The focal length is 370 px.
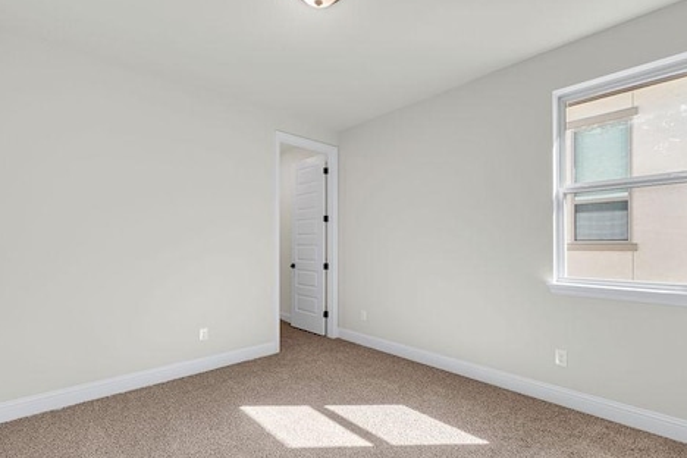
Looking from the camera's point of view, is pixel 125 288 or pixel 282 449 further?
pixel 125 288

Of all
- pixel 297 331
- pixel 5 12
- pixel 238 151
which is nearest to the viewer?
pixel 5 12

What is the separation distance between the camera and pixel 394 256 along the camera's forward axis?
162 inches

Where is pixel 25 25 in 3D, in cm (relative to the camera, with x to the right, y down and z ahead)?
(-210, -134, 273)

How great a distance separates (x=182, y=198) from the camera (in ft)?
11.7

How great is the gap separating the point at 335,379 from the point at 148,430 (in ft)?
4.81

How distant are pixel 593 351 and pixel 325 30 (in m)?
2.92

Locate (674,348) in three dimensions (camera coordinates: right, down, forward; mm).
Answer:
(2043, 738, 2126)

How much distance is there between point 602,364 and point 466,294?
3.90 ft

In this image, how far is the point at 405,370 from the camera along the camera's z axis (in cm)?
351

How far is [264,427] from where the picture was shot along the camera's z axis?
2.45 metres

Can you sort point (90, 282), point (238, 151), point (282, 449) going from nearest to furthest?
1. point (282, 449)
2. point (90, 282)
3. point (238, 151)

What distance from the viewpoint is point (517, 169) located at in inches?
118

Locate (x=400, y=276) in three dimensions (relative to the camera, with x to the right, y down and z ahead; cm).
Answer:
(63, 53, 403)

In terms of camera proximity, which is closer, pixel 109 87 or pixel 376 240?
pixel 109 87

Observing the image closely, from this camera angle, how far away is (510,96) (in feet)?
10.1

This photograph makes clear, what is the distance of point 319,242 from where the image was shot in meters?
5.00

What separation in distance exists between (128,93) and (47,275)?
156 cm

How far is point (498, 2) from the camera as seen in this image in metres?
2.28

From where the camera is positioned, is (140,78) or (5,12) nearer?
(5,12)

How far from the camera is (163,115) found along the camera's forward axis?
3.47 m

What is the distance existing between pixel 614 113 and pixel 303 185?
3702 millimetres

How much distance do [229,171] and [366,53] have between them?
177 cm
